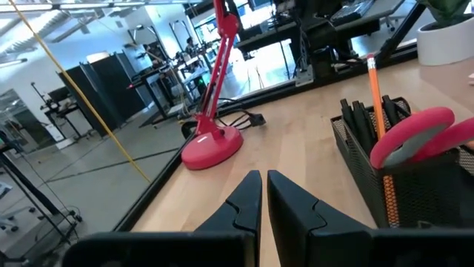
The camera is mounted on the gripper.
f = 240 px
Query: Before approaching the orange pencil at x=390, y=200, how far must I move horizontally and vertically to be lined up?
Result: 0.108 m to the right and 0.056 m down
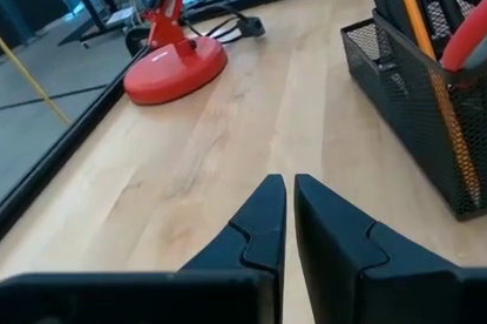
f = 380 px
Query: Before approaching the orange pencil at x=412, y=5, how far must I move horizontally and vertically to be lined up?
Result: 0.082 m to the right and 0.043 m up
